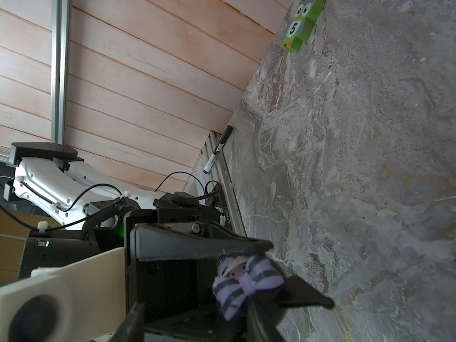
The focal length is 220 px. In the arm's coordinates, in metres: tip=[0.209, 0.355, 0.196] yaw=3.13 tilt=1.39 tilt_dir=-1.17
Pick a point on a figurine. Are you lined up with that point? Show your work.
Figurine: at (246, 287)
Spot straight below the gripper: (432, 341)
Gap right in the picture: about 0.017 m (measured parallel to the ground, though from here the point appears left of the landing spot)
Gap up in the picture: about 0.009 m
Picture right, in the arm's axes = (cos(yaw), sin(yaw)) = (cos(3.13), sin(3.13)) = (-1.000, 0.012)
Picture up, in the arm's axes = (-sin(yaw), cos(yaw)) = (-0.012, -1.000)
Move = gap right * picture right + gap up * picture up = 0.017 * (-1.000, 0.012) + 0.009 * (-0.012, -1.000) = (-0.017, -0.009) m
Goal = tip + move = (0.209, 0.355) + (-0.017, -0.009) = (0.192, 0.346) m
Length of the move = sqrt((-0.017)^2 + (-0.009)^2) = 0.019 m
Lined up (within 0.02 m)? 0.019 < 0.02, so yes
